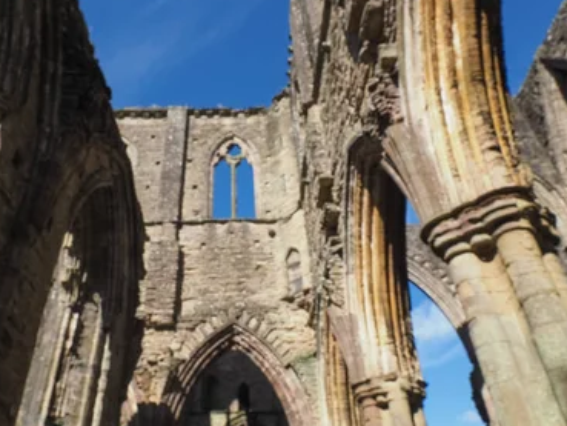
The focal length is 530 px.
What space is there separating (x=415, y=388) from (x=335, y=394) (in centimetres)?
378

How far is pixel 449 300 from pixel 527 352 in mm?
10708

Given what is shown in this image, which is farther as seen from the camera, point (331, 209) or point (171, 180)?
point (171, 180)

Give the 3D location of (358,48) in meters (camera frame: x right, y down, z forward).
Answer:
(0.90, -2.00, 6.48)

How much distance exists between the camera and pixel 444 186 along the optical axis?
429cm

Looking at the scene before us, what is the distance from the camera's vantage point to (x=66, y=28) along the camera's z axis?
586 centimetres

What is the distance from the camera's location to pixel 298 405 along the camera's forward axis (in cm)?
1176

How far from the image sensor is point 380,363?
286 inches

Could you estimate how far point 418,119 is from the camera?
4.79m

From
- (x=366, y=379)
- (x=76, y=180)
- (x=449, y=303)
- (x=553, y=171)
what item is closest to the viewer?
(x=76, y=180)

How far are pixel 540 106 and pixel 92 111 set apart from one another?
9.07 meters

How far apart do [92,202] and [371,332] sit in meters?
4.48

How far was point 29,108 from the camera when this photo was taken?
16.7 feet

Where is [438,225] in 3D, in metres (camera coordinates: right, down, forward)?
(1.18, 0.09, 4.20)

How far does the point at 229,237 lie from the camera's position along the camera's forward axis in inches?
608

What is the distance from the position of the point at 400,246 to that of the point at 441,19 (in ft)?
12.3

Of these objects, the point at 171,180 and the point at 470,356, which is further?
the point at 171,180

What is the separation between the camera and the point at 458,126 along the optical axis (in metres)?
4.61

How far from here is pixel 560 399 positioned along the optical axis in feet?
10.7

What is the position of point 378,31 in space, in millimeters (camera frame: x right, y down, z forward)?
(1010, -1957, 5756)

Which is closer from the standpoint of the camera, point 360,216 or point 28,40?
point 28,40

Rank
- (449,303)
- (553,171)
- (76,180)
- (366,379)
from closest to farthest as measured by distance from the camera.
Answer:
1. (76,180)
2. (366,379)
3. (553,171)
4. (449,303)

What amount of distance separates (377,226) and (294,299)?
6.61 metres
